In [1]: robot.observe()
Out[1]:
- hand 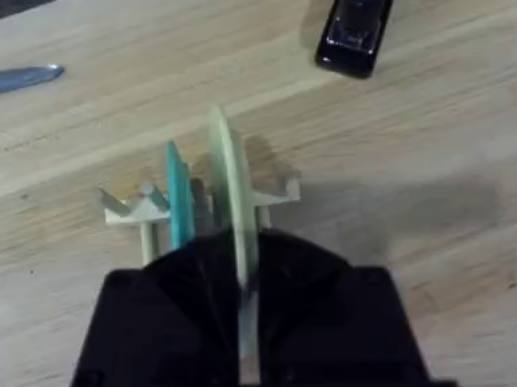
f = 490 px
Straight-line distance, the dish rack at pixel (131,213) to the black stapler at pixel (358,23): 19.3 cm.
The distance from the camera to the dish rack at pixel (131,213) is 31.8 cm.
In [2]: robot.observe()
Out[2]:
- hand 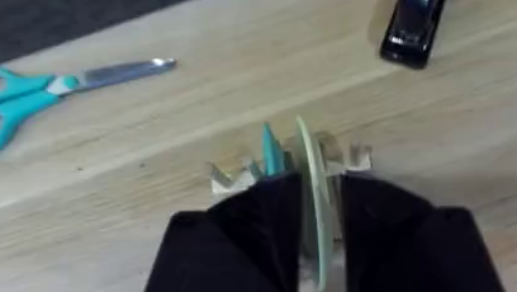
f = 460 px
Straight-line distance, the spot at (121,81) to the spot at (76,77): 3.8 cm.
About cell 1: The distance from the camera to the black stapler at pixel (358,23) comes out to 32.3 cm.
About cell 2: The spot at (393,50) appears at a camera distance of 38.0 cm.
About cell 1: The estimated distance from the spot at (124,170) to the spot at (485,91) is 25.6 cm.
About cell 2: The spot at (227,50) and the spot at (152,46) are 6.8 cm apart.
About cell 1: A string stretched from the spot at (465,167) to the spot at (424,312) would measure 10.2 cm.
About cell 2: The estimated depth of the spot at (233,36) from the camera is 42.3 cm.
